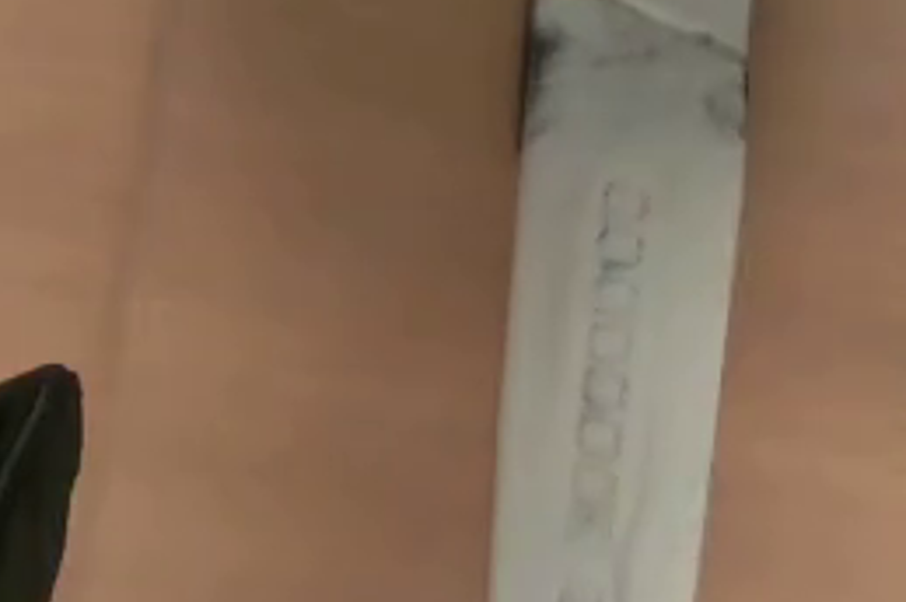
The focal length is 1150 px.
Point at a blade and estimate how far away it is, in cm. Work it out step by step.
Location: (613, 470)
Endpoints: (513, 284), (729, 308)
Span in pixels = sqrt((729 - 513)**2 + (308 - 284)**2) = 217 px
Real span ~ 4.5 cm
Distance from the camera = focal length * real span / span in pixels = 1150 * 4.5 / 217 = 23.8 cm
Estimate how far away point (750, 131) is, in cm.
24.6
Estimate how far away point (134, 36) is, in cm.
25.1
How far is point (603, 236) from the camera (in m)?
0.24
